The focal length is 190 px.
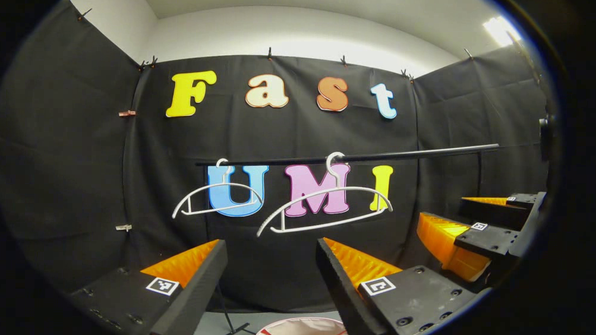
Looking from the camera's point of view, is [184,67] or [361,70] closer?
[184,67]

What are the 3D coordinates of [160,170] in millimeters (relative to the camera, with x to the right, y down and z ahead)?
(-718, 35, 808)

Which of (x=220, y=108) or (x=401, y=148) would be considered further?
(x=401, y=148)

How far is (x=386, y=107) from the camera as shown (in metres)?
1.119

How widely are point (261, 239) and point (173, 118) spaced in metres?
0.878

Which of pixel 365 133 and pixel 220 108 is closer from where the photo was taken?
pixel 220 108

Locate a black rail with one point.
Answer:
(414, 153)

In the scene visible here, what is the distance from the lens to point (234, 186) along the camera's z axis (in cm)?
90.6

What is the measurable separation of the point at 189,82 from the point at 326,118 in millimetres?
841

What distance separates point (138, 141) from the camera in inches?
30.06

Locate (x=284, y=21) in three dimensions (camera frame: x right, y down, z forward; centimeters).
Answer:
(-4.7, -130.1, 106.9)

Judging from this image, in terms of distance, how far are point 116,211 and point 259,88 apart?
112.8 cm

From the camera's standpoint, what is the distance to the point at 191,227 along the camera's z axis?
0.840 m

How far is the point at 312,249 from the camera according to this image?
95.2cm

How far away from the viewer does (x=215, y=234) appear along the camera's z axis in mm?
857

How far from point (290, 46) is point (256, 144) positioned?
0.821 meters

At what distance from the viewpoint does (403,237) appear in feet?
3.709

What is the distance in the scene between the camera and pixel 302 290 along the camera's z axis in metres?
0.935
